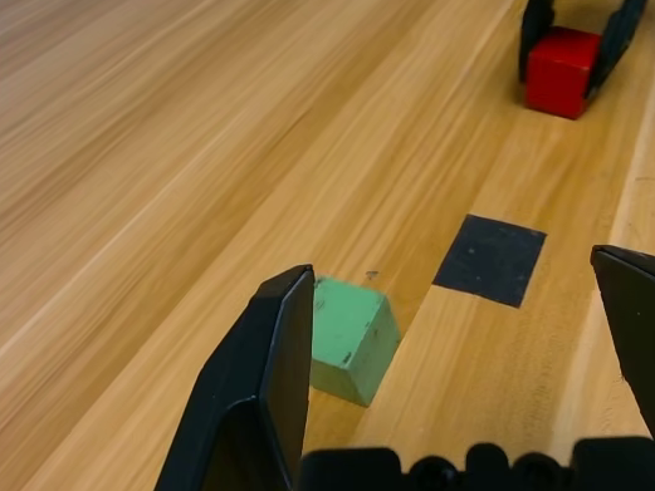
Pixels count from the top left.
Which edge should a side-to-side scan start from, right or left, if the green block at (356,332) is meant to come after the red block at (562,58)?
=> right
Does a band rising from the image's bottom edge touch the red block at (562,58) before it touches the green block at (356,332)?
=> no
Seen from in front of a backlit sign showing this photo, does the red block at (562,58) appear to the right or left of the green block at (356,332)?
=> right
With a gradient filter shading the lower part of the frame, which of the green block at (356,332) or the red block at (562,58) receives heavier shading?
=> the green block
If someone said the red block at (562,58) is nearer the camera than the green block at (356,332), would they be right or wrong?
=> wrong
